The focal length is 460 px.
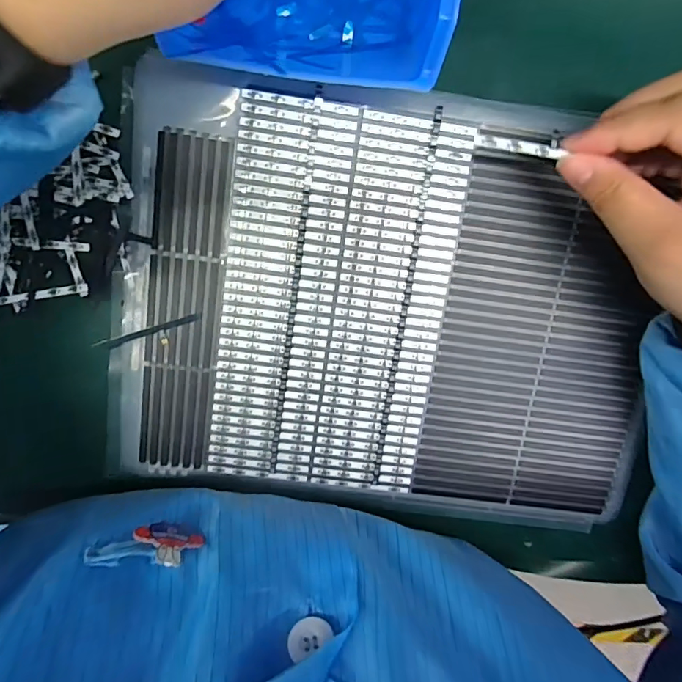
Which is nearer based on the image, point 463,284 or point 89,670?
point 89,670

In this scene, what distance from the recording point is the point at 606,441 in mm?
283

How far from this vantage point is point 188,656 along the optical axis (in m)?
0.18

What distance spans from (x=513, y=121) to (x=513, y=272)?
7.9 cm

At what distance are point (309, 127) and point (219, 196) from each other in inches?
2.32

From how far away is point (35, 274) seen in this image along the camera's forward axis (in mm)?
251

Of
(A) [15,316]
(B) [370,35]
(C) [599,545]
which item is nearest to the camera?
(B) [370,35]

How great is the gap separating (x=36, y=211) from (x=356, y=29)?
18.9 centimetres

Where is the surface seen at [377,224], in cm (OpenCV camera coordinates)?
(2.0, -6.3, 25.1)

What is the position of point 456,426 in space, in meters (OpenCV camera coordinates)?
(0.070, 0.052, 0.278)

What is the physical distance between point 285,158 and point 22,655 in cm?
23.2

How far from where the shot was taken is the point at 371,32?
233 millimetres

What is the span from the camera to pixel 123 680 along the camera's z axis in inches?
6.52

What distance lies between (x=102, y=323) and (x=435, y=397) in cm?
19.6

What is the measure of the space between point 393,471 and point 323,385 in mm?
69

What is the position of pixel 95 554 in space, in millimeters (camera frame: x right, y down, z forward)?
(-103, 90, 194)

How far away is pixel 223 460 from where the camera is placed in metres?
0.27

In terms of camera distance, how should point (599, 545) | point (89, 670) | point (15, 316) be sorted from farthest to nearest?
point (599, 545) → point (15, 316) → point (89, 670)

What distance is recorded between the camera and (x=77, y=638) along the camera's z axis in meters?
0.17

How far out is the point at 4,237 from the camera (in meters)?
0.24

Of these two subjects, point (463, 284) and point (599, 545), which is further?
point (599, 545)

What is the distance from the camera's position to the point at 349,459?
27.7 cm

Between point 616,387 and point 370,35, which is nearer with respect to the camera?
point 370,35
